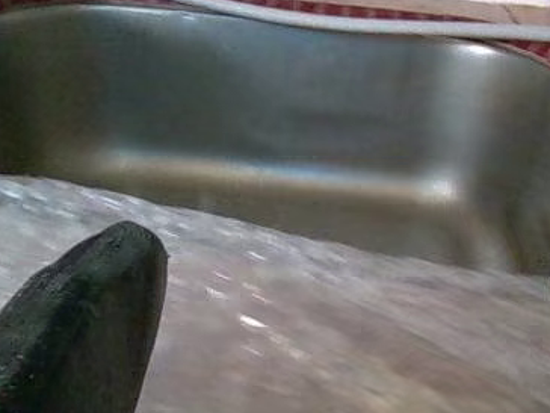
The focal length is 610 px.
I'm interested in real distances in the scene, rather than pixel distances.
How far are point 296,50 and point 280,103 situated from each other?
0.151 ft

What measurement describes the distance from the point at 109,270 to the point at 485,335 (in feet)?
0.280

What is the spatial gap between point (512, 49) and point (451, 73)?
0.156 feet

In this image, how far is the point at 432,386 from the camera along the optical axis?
4.60 inches

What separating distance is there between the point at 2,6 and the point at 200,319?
400 mm

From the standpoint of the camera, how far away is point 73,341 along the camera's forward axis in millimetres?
70

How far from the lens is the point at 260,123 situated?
1.673ft

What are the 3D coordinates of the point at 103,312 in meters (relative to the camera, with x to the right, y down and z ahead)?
(-0.021, 0.013, 0.077)

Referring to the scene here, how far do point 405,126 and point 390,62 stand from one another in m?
0.054

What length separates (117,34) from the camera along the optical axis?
487 millimetres

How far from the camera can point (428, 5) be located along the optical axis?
1.635 feet

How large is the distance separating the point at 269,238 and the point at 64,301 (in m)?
0.087

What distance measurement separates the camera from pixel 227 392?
115 millimetres

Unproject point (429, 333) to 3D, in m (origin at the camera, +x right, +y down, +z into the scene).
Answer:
(0.034, 0.027, 0.129)

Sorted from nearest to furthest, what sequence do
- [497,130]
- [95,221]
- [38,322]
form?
[38,322] → [95,221] → [497,130]

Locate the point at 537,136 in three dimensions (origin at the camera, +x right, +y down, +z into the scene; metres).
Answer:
(0.181, -0.048, 0.409)

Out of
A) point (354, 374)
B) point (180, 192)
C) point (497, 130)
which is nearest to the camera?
point (354, 374)

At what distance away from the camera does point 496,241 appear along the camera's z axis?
1.439ft

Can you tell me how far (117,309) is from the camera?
81mm

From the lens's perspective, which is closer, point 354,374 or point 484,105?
point 354,374

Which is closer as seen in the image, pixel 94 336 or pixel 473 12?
pixel 94 336

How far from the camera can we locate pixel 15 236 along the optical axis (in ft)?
0.505

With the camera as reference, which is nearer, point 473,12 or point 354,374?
point 354,374
